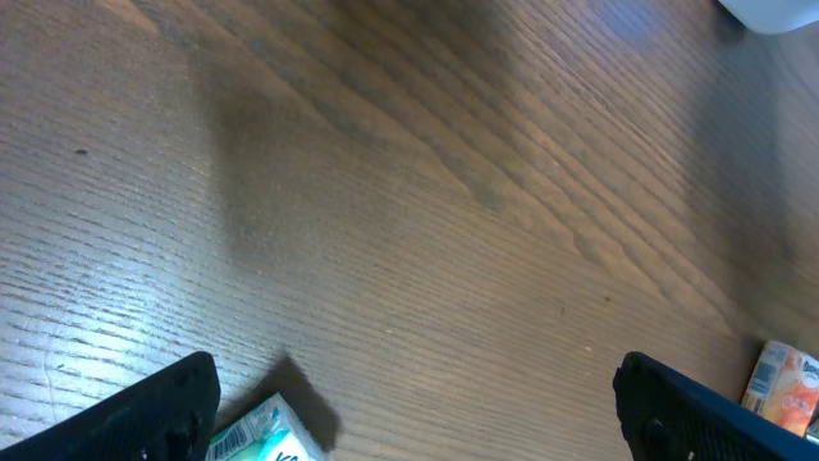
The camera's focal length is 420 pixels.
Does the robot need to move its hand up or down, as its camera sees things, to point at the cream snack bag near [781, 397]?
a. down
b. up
a
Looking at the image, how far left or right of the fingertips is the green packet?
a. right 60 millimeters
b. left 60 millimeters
b
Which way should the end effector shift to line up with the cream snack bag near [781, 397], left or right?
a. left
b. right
b
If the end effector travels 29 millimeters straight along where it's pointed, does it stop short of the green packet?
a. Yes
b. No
a
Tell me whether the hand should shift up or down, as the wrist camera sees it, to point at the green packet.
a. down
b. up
a
